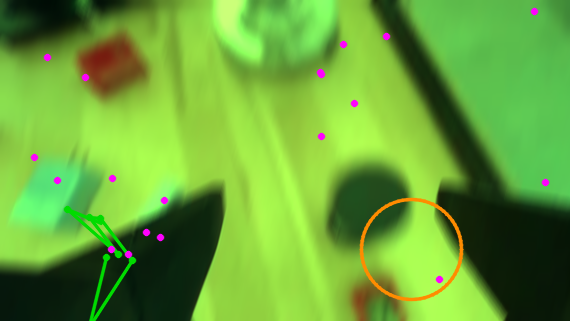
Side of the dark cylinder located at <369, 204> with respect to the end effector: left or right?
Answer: right
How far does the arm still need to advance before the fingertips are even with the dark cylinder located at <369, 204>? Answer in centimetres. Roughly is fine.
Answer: 6 cm
